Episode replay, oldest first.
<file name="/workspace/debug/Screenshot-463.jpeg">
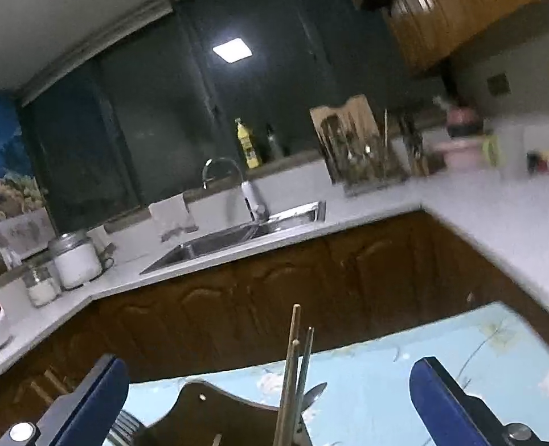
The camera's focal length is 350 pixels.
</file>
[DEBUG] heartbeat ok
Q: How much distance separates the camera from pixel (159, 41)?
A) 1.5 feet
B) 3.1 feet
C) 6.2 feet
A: C)
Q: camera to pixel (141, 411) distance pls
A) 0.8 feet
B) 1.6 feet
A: B)
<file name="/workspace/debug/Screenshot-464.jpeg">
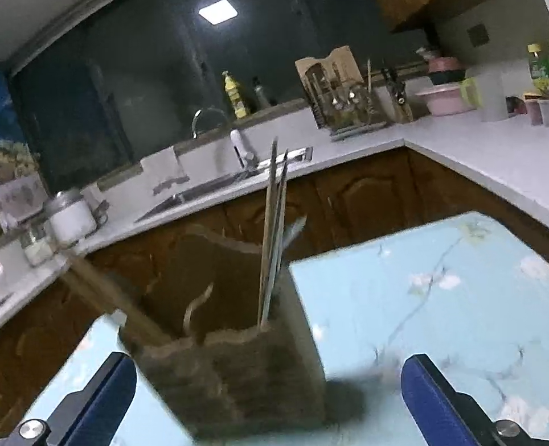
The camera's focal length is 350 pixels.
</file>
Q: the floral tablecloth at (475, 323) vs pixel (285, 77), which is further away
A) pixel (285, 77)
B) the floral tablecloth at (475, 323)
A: A)
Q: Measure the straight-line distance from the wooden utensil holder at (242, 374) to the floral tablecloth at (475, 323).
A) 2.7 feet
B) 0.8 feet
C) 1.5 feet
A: B)
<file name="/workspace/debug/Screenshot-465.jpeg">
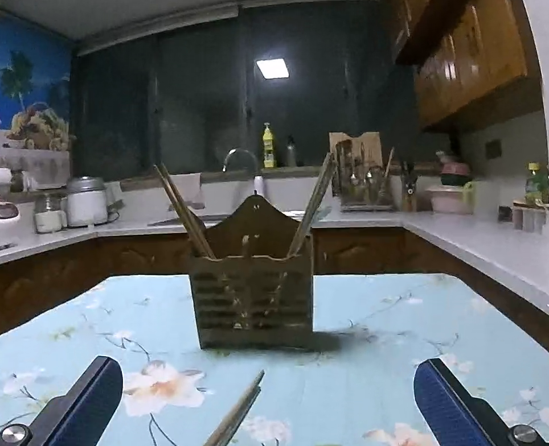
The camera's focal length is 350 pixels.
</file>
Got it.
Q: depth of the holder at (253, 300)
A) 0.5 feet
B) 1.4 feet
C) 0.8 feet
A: B)
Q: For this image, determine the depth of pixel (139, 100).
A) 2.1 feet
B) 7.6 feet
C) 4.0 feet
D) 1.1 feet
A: B)
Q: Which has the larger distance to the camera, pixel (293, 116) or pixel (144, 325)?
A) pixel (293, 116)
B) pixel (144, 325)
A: A)
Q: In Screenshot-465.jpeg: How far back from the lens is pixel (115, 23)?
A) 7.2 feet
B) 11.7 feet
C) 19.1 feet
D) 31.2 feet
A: A)
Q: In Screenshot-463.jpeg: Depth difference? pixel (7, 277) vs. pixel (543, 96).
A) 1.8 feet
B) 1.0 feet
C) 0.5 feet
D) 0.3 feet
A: A)
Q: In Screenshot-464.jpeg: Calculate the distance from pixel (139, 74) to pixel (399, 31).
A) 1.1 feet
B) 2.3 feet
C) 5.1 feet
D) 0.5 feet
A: C)
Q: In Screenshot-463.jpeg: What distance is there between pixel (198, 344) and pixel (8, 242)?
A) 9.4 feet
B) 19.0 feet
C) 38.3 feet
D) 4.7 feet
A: D)
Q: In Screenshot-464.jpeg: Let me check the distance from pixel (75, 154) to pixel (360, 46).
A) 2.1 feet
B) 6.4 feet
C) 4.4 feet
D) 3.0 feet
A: B)
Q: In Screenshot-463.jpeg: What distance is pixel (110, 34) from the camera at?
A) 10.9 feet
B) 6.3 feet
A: B)
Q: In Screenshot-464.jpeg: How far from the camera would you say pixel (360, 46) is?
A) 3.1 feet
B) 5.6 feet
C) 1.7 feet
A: B)
